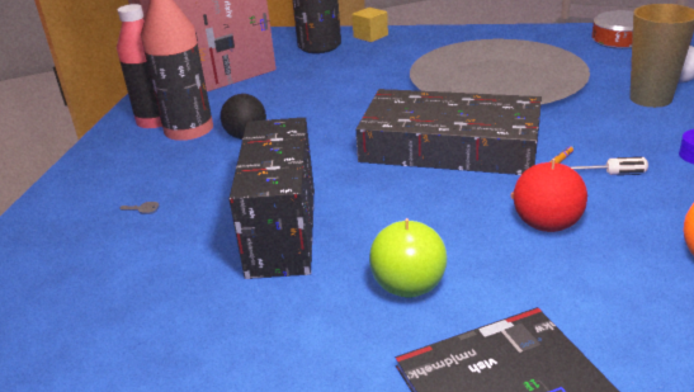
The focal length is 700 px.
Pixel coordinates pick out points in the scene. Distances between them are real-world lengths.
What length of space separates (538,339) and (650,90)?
1.551 feet

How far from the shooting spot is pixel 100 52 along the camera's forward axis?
180.4 cm

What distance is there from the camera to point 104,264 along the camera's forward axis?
695 millimetres

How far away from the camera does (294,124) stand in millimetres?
720

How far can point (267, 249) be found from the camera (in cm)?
63.9

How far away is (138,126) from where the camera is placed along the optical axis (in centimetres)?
95.7

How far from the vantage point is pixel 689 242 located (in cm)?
61.3

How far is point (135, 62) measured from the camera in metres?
0.899

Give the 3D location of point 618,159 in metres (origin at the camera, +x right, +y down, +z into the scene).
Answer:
(0.295, -0.040, 0.759)

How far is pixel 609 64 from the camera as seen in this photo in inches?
40.16

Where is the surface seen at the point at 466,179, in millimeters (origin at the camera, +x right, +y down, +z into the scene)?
(133, -19, 781)

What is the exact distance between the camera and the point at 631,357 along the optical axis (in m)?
0.544

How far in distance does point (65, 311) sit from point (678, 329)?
1.746ft

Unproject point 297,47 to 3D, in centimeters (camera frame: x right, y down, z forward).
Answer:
(-8.4, -25.1, 117.2)
